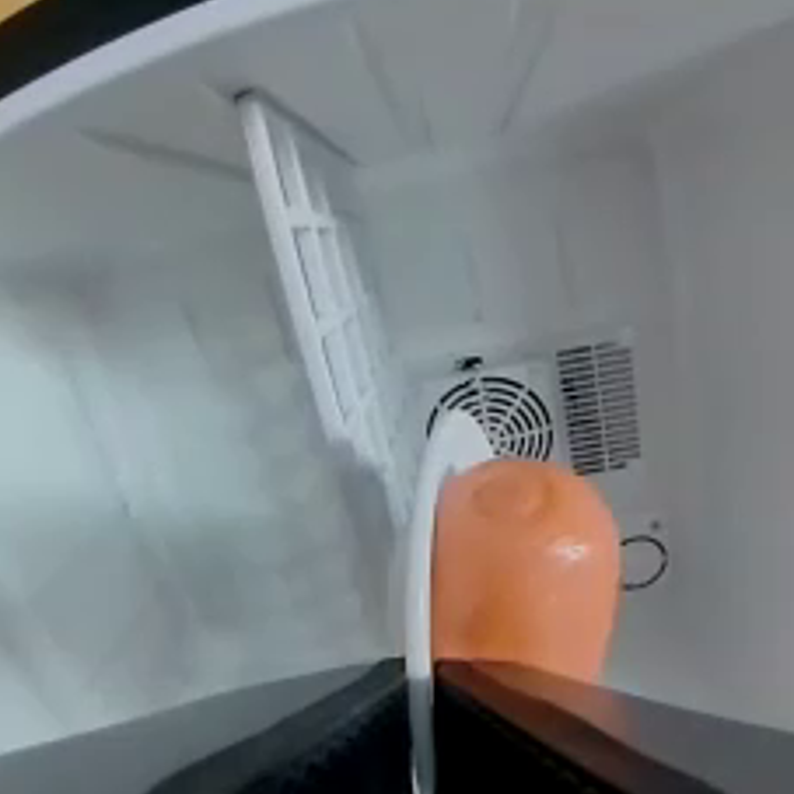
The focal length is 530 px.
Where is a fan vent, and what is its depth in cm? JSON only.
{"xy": [512, 414], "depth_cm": 32.3}
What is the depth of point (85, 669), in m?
0.258
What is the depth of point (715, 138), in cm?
20.5
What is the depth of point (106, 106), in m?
0.113
